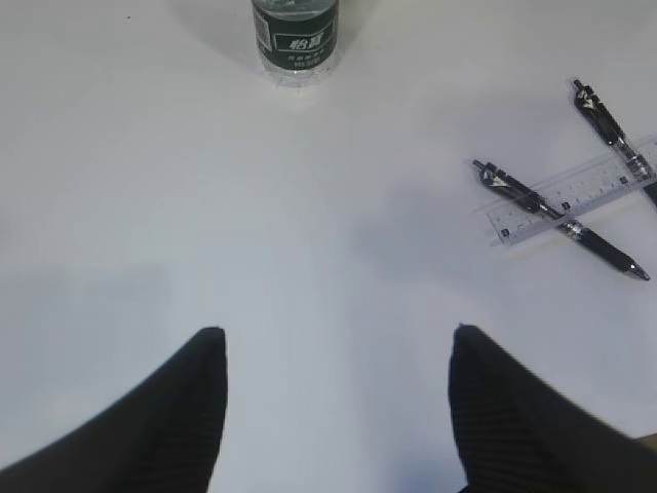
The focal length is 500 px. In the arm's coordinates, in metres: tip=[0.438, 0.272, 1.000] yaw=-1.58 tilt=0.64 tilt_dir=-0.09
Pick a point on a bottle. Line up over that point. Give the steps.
Bottle: pixel (296, 36)
Where the gripper would land: (313, 368)
Offset right in the image ≈ -0.016 m
Offset up in the image ≈ 0.209 m
Image right, in the arm's axes = (cos(yaw), sin(yaw)) = (cos(-1.58), sin(-1.58)) = (-0.009, -1.000)
Image up, in the arm's axes = (-sin(yaw), cos(yaw)) = (1.000, -0.009)
Move = offset right × image right + offset up × image up = -0.016 × (-0.009, -1.000) + 0.209 × (1.000, -0.009) = (0.209, 0.014) m
Goal = tip + move = (0.438, 0.272) + (0.209, 0.014) = (0.647, 0.286) m
Distance to move = √(0.209² + 0.014²) = 0.209 m
Lined up to begin with (within 0.02 m)? 0.209 ≥ 0.02, so no
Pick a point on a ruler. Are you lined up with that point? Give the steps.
Ruler: pixel (585, 190)
Where the gripper would land: (313, 368)
Offset right in the image ≈ 0.203 m
Offset up in the image ≈ 0.131 m
Image right, in the arm's axes = (cos(yaw), sin(yaw)) = (cos(-1.58), sin(-1.58)) = (-0.009, -1.000)
Image up, in the arm's axes = (-sin(yaw), cos(yaw)) = (1.000, -0.009)
Move = offset right × image right + offset up × image up = 0.203 × (-0.009, -1.000) + 0.131 × (1.000, -0.009) = (0.129, -0.204) m
Goal = tip + move = (0.438, 0.272) + (0.129, -0.204) = (0.567, 0.068) m
Distance to move = √(0.129² + (-0.204)²) = 0.241 m
Lined up (within 0.02 m)? 0.241 ≥ 0.02, so no
